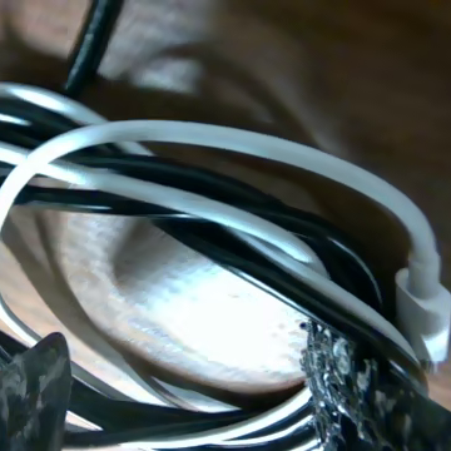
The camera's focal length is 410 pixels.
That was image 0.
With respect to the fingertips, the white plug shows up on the right side of the frame.
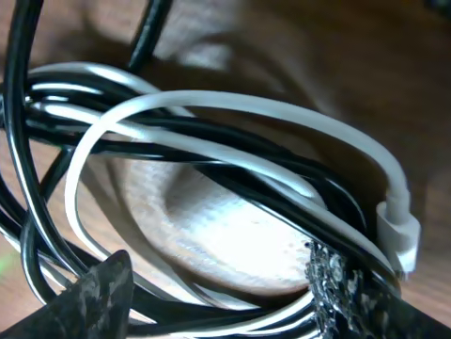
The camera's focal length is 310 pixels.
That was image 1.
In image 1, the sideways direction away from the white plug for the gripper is left.
